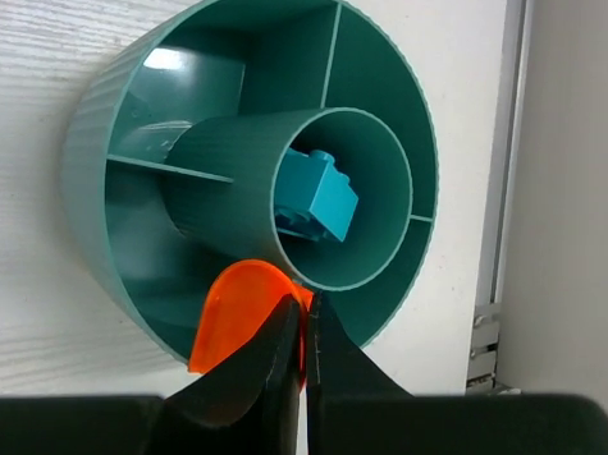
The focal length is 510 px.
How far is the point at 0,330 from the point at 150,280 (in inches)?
2.58

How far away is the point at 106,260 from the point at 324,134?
9.0 cm

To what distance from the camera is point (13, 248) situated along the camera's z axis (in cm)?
22.1

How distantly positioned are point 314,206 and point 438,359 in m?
0.28

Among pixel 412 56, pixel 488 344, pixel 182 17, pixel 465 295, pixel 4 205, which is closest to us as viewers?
pixel 182 17

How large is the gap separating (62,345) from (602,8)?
467mm

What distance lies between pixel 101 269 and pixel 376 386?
0.12 meters

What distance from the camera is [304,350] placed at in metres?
0.10

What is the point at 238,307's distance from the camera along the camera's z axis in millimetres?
149

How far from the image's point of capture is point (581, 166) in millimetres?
429

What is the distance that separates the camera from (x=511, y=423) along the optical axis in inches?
1.25

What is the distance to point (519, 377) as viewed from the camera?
18.85 inches

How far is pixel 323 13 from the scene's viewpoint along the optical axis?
19.5cm

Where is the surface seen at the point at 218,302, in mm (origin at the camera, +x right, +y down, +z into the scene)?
(-26, 22, 152)

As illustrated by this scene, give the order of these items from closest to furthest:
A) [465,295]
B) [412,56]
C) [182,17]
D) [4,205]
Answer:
[182,17], [4,205], [412,56], [465,295]

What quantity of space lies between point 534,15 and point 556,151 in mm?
123

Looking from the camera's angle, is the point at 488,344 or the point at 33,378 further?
the point at 488,344

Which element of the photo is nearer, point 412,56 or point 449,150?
point 412,56

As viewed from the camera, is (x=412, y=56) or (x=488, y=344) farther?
(x=488, y=344)

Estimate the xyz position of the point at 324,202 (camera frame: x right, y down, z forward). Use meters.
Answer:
(0.007, -0.008, 0.174)

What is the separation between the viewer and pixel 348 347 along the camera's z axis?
99 millimetres

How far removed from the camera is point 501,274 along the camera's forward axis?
473 millimetres

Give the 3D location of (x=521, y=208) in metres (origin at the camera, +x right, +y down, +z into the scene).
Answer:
(0.204, -0.017, 0.465)
